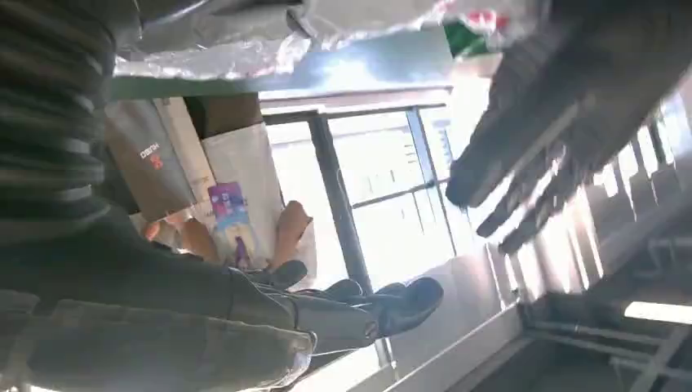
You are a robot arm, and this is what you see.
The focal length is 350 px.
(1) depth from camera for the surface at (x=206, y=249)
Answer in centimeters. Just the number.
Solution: 100.8
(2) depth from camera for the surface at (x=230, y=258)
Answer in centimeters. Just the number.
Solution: 101.7
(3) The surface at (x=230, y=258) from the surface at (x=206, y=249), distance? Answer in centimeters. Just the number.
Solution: 7.3
